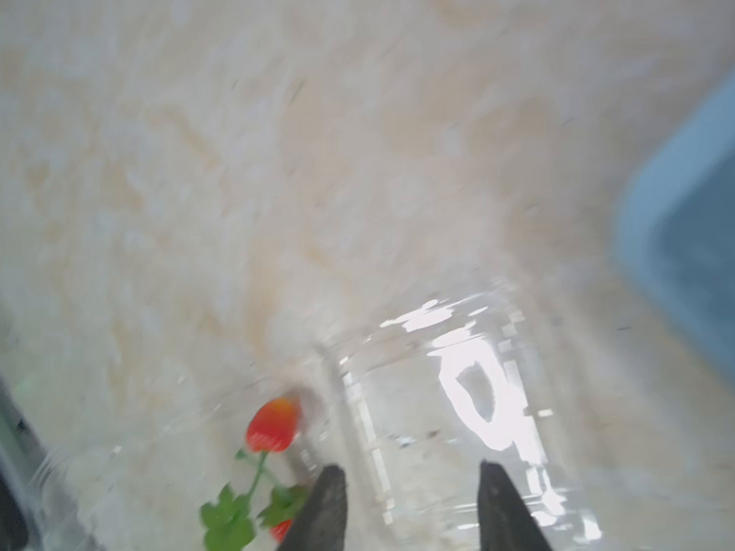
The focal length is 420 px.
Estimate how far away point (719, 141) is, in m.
0.160
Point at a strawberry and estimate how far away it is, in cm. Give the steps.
Position in the image: (274, 423)
Endpoints: (251, 422), (296, 428)
Size in pixels = √((296 − 251)² + (428 − 422)²) = 45 px
Real size ≈ 2.0 cm
Distance from the camera = focal length × real size / size in pixels = 420 × 2.0 / 45 = 18.7 cm
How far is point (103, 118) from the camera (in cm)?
24.4
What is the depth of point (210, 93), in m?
0.224
